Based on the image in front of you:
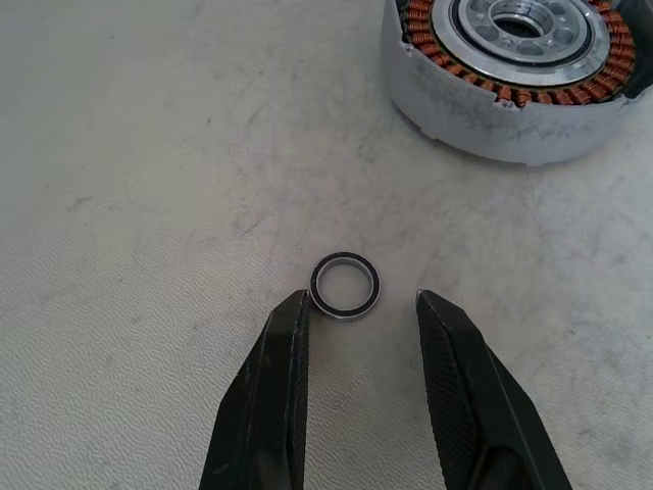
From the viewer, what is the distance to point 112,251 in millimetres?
121

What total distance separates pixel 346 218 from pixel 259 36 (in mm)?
95

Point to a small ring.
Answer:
(346, 285)

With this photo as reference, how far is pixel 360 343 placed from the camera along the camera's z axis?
0.106 meters

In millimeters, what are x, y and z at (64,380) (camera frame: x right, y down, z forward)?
(-67, 36, 104)

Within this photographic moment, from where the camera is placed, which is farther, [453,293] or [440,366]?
[453,293]

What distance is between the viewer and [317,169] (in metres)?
0.134

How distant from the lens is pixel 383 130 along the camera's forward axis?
5.63 inches

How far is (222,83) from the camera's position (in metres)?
0.154

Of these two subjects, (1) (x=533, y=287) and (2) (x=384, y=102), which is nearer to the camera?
(1) (x=533, y=287)

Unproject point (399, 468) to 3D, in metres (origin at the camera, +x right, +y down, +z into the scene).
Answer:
(0.018, 0.052, 0.092)

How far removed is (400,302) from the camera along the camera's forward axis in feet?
0.367

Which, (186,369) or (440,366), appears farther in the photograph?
(186,369)

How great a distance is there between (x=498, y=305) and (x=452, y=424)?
0.049 meters

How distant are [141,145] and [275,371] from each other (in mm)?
105

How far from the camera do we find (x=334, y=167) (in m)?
0.135

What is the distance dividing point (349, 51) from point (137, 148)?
91mm

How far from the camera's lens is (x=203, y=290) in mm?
115
